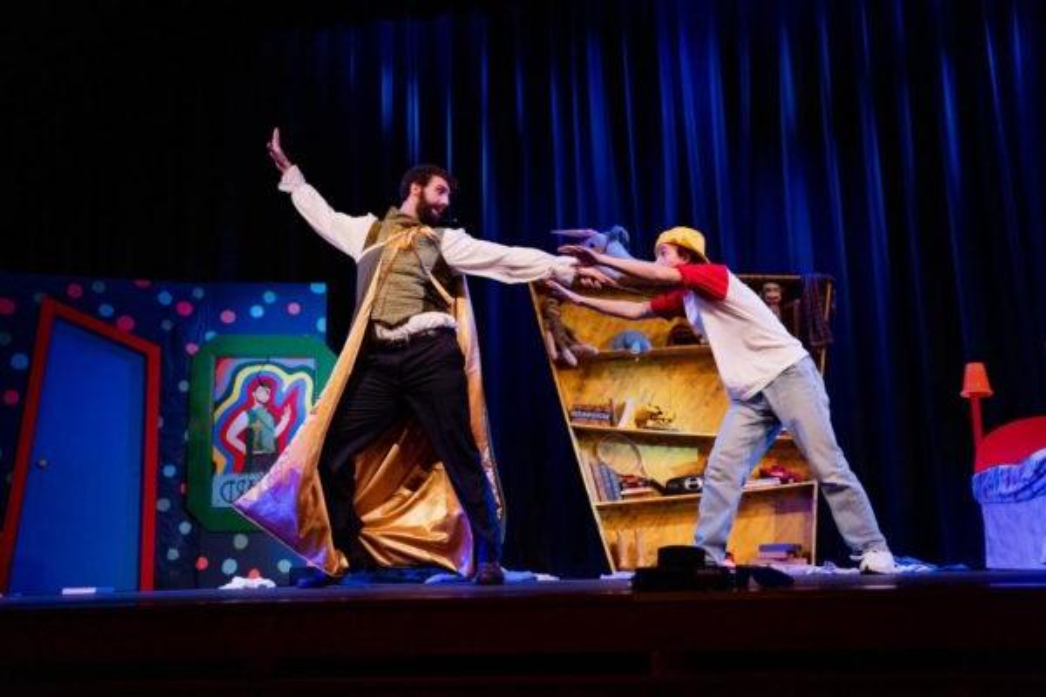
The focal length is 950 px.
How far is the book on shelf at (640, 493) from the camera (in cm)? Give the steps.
Opposite edges: (621, 495), (658, 492)
Physical size: about 17.5 cm
Size in pixels = sqrt((658 - 621)^2 + (495 - 492)^2) = 37 px
Depth = focal length * physical size / size in pixels = 950 * 17.5 / 37 = 449.3 cm
